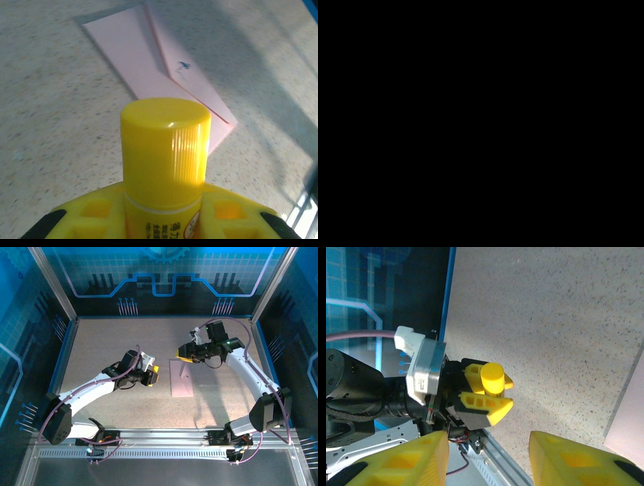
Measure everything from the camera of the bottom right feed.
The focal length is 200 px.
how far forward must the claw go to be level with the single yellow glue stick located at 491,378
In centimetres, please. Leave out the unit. 10.9
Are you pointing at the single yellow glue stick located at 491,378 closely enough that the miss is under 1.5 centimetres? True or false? false
